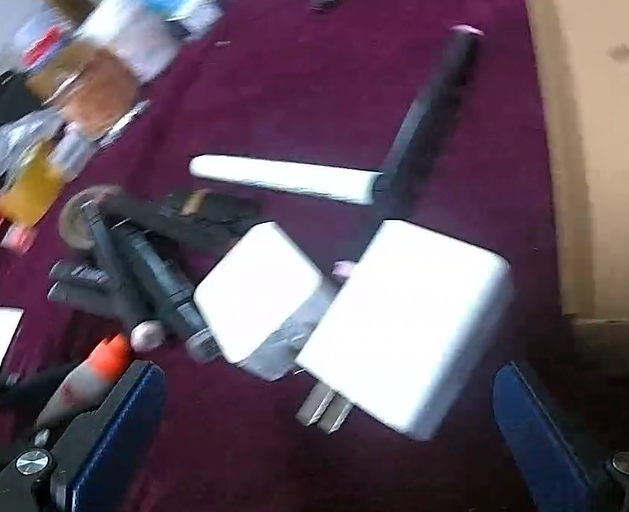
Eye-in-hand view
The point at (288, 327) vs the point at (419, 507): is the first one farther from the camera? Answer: yes
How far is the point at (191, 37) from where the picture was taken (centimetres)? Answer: 49.4 cm
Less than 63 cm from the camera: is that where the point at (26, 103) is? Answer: no
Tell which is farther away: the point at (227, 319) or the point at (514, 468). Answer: the point at (227, 319)
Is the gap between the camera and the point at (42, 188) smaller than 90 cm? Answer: yes
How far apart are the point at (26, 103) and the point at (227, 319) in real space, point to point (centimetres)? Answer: 154.3 cm
